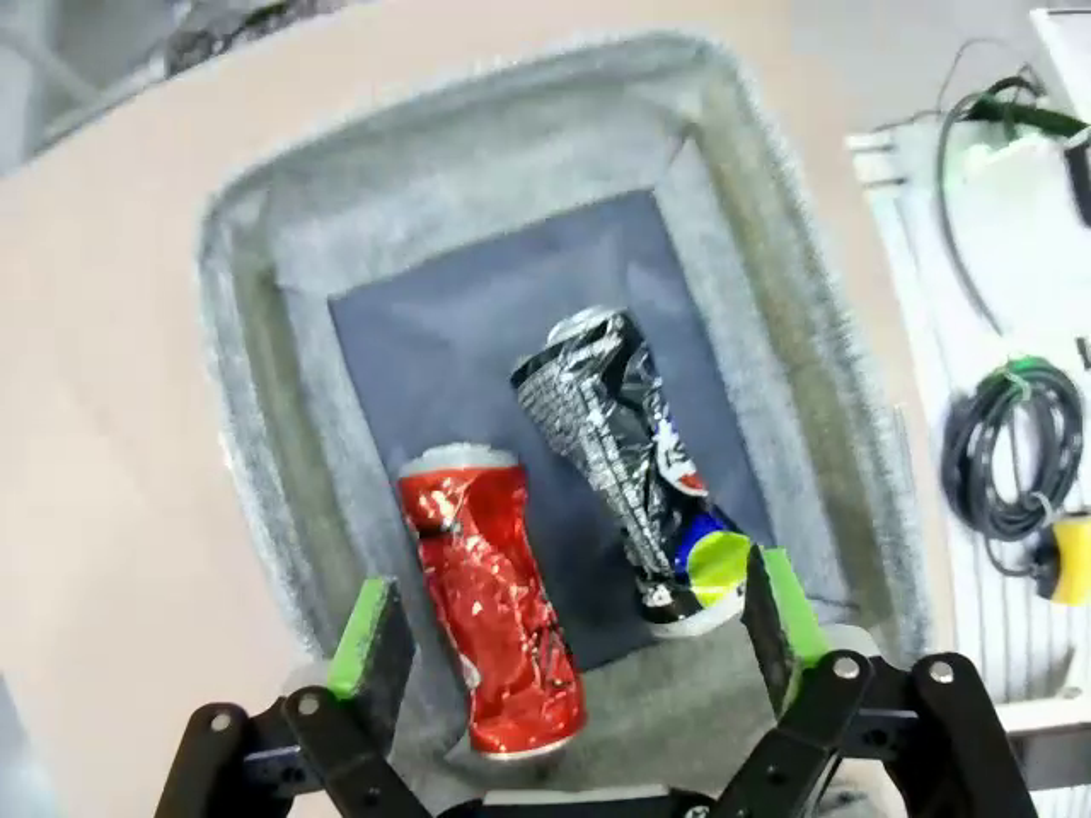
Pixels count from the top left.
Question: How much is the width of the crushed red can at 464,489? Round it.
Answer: 0.04m

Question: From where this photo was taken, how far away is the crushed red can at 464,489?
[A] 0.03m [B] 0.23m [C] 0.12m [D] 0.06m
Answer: [B]

